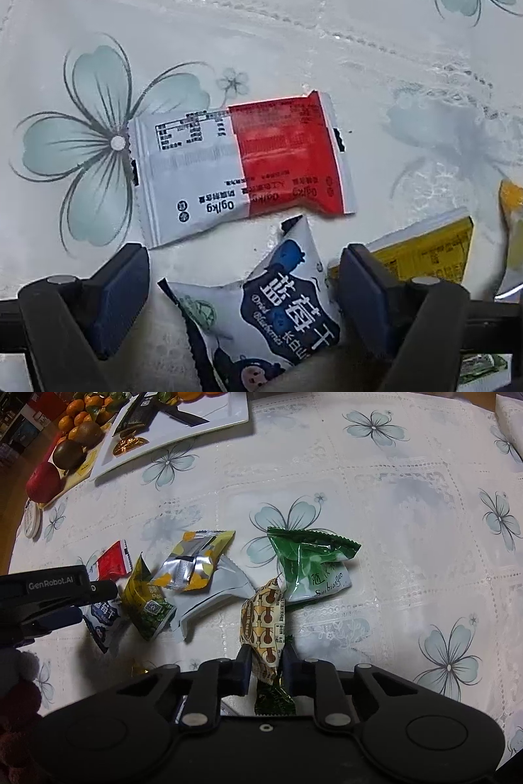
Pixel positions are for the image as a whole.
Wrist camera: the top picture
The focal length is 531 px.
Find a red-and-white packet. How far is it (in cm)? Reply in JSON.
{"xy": [242, 159], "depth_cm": 18.4}
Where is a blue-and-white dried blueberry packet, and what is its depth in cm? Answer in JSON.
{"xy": [271, 322], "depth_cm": 15.4}
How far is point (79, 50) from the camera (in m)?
0.199
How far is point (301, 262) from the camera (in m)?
0.163
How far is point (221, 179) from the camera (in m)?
0.181
